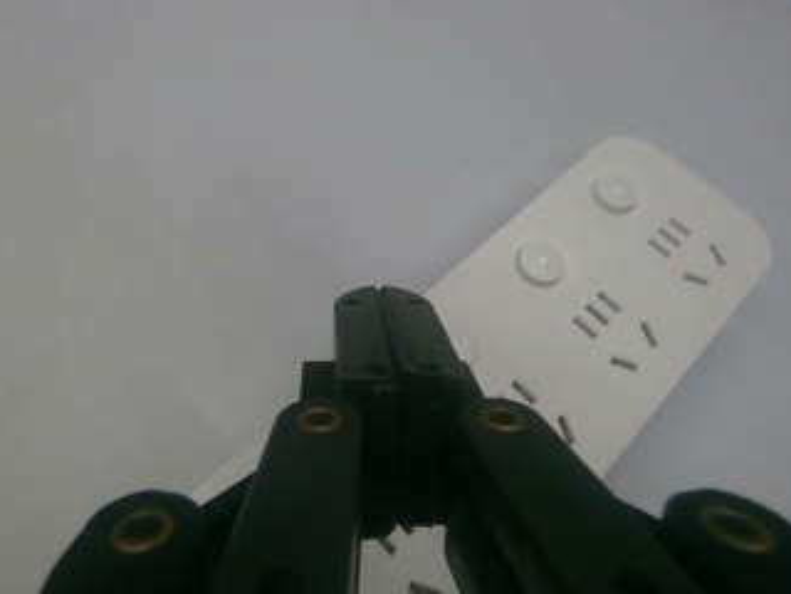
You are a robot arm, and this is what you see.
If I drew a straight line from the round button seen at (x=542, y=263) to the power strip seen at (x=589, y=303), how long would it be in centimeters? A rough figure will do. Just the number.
2
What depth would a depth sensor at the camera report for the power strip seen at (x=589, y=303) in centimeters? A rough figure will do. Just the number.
16
